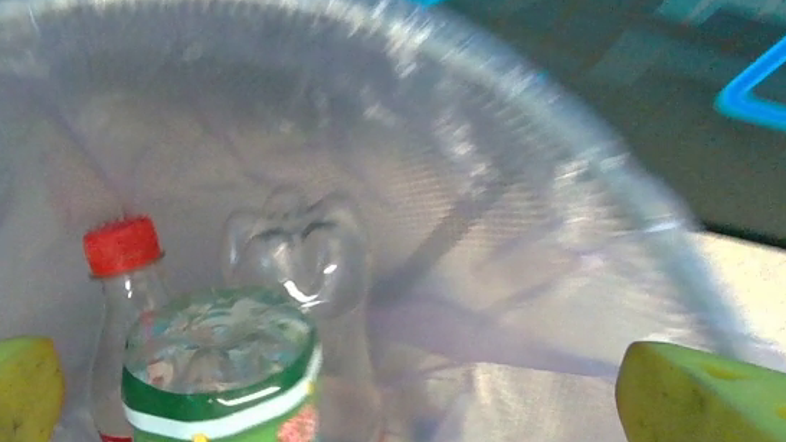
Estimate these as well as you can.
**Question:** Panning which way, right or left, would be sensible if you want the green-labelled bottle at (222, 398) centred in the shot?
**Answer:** left

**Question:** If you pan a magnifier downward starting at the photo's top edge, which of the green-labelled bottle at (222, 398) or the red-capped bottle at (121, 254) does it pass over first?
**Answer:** the red-capped bottle

